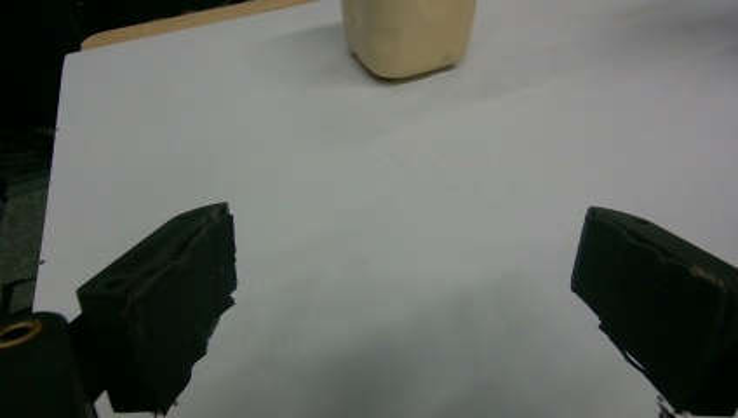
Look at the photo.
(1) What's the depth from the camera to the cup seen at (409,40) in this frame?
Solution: About 26.0 centimeters.
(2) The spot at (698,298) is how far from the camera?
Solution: About 6.2 centimeters.
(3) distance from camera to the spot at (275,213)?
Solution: About 20.6 centimeters.
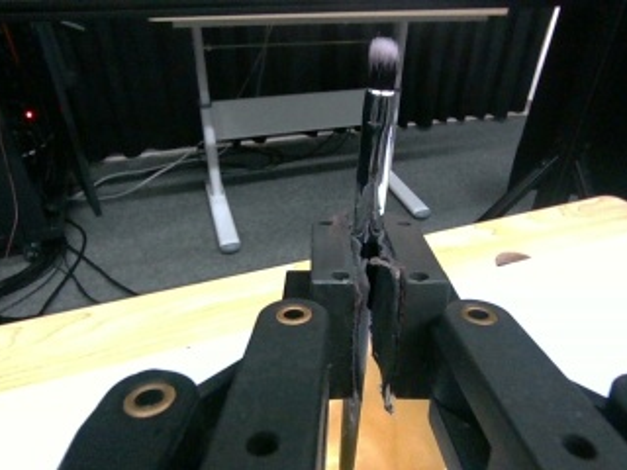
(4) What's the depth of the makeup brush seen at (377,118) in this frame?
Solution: About 8.8 centimeters.
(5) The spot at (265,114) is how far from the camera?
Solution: About 161.8 centimeters.
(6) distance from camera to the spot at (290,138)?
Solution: About 223.5 centimeters.
